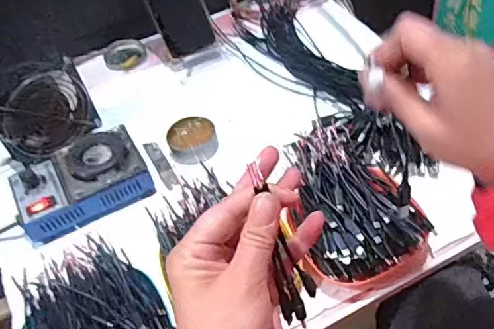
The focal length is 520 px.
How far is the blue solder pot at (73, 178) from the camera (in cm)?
61.8
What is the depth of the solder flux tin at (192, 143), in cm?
67.5
